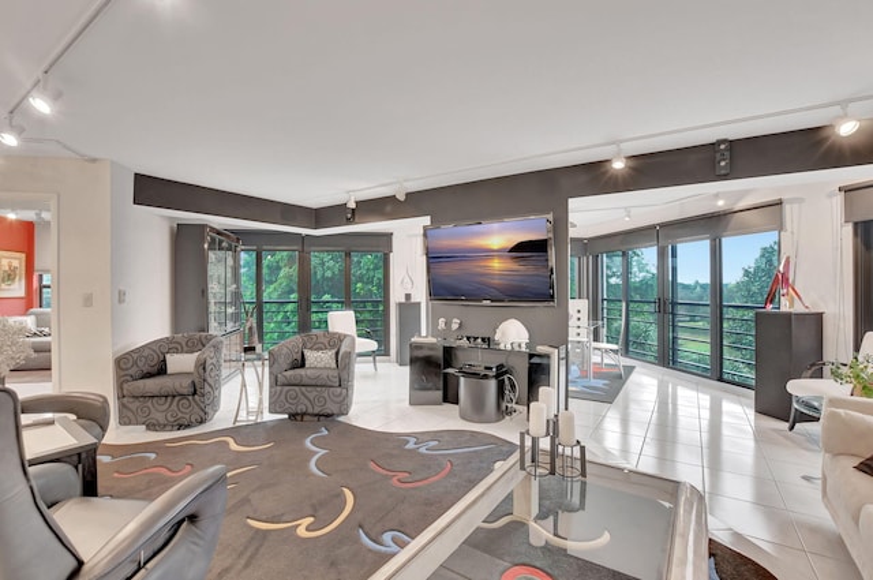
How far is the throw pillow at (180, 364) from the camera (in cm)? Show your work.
Endpoints: (165, 357), (198, 355)
Actual size ≈ 33.7 cm
Size in pixels = sqrt((198 - 165)^2 + (357 - 355)^2) = 33 px
Focal length ≈ 400 px
Distance = focal length * actual size / size in pixels = 400 * 33.7 / 33 = 408.5 cm
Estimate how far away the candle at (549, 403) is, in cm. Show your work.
Endpoints: (546, 386), (547, 418)
Actual size ≈ 17.6 cm
Size in pixels = sqrt((547 - 546)^2 + (418 - 386)^2) = 32 px
Distance = focal length * actual size / size in pixels = 400 * 17.6 / 32 = 220.0 cm
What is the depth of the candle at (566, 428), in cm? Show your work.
Endpoints: (565, 410), (568, 446)
Actual size ≈ 18.8 cm
Size in pixels = sqrt((568 - 565)^2 + (446 - 410)^2) = 36 px
Distance = focal length * actual size / size in pixels = 400 * 18.8 / 36 = 208.9 cm
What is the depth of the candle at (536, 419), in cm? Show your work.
Endpoints: (538, 401), (537, 437)
Actual size ≈ 18.8 cm
Size in pixels = sqrt((538 - 537)^2 + (437 - 401)^2) = 36 px
Distance = focal length * actual size / size in pixels = 400 * 18.8 / 36 = 208.9 cm
